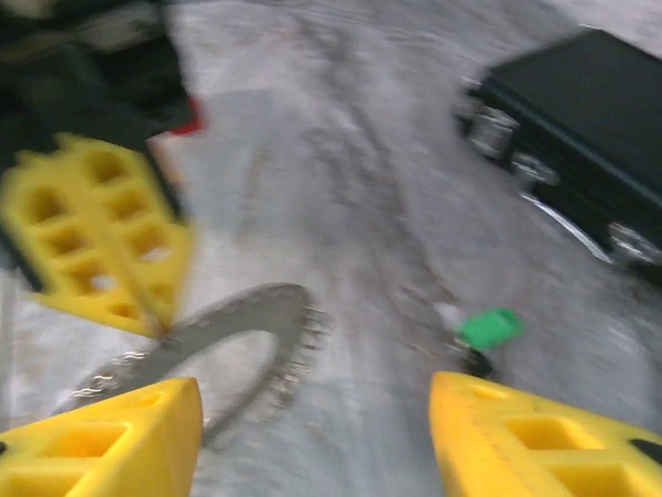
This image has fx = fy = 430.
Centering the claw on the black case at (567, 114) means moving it 21.4 cm right and 1.0 cm up.
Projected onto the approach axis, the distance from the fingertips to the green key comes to 17.3 cm.
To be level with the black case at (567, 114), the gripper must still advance 29.3 cm.
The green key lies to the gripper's right.
